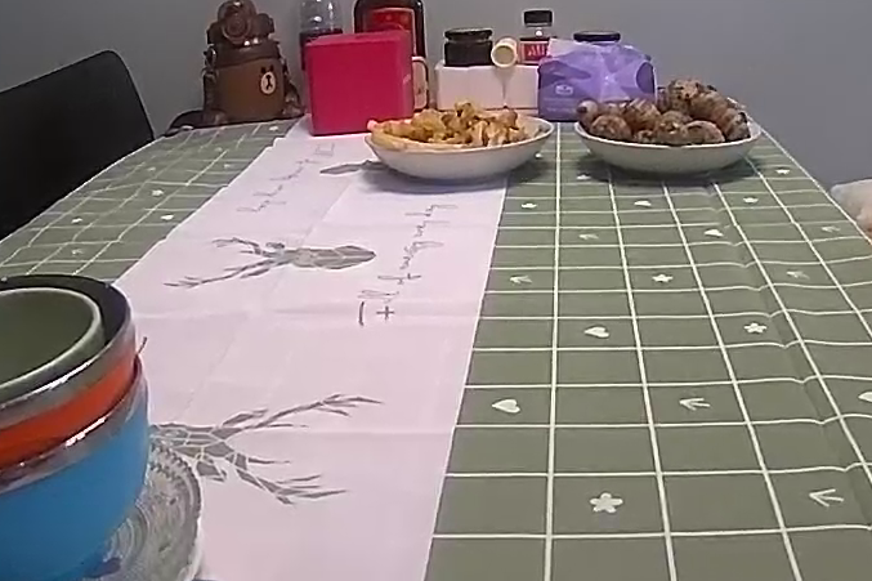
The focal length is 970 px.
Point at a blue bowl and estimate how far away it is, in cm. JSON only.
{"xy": [25, 530], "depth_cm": 30.4}
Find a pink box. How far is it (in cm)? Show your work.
Location: (354, 70)
Edges: (307, 85), (410, 79)
Size in the image = √((410 - 307)² + (85 - 79)²) = 103 px
Physical size ≈ 13.0 cm
Depth = focal length × physical size / size in the image = 970 × 13.0 / 103 = 122.4 cm
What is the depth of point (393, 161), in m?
0.936
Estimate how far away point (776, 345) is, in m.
0.576
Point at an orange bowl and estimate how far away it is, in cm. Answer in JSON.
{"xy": [32, 436], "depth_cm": 29.1}
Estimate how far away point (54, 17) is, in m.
1.343
